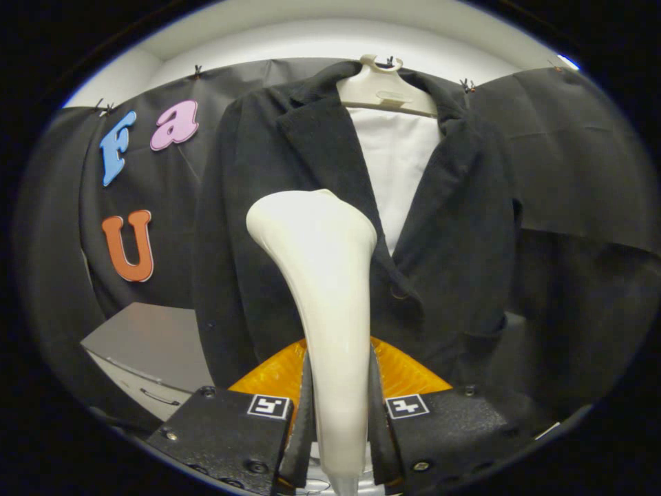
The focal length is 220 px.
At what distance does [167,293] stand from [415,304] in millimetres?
819

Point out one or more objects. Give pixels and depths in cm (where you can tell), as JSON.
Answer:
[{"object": "cream-white garment steamer", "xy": [327, 289], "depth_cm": 11.7}, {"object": "black jacket", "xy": [455, 227], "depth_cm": 20.3}, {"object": "pale hanger", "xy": [382, 89]}, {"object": "white shirt", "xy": [396, 165], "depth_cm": 20.8}, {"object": "grey cabinet", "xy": [151, 344]}]

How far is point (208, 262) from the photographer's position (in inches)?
7.56

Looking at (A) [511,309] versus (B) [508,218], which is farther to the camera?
(A) [511,309]

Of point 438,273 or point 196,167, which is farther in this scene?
point 196,167

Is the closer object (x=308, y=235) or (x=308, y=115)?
(x=308, y=235)

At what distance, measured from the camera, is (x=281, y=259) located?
127mm

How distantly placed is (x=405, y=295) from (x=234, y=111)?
0.951ft

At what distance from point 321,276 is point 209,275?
0.135 meters

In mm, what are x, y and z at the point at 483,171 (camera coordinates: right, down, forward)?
(178, -104, 199)

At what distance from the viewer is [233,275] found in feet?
0.663

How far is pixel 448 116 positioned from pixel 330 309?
0.278 metres

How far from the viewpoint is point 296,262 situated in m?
0.122

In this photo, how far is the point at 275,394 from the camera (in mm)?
74

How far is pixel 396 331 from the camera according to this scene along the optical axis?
7.95 inches

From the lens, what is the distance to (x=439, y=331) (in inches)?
8.10

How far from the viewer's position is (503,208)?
20.3cm

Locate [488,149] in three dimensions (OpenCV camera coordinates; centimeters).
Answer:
(19.7, -14.6, 19.8)
